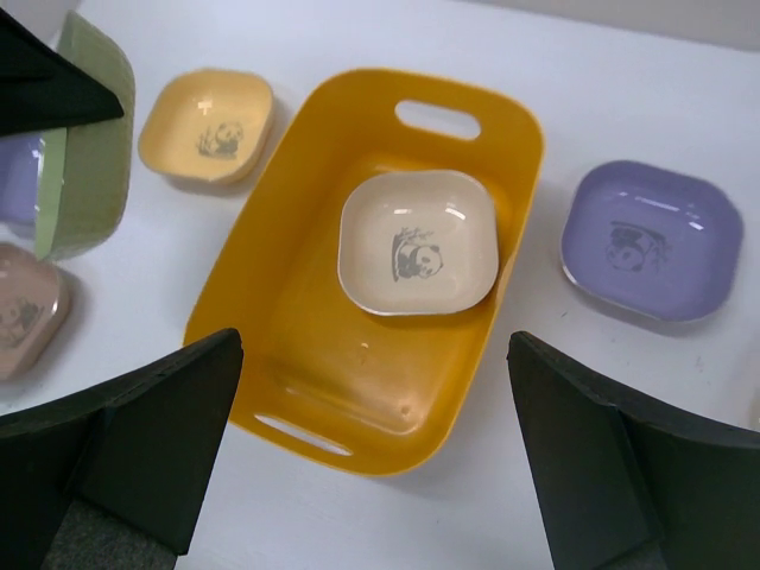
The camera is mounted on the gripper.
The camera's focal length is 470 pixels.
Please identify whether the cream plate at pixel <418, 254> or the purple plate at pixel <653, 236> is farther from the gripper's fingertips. The purple plate.
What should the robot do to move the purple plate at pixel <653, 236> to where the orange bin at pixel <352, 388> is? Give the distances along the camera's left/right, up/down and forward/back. 28.5cm to the left, 13.9cm down and 1.8cm back.
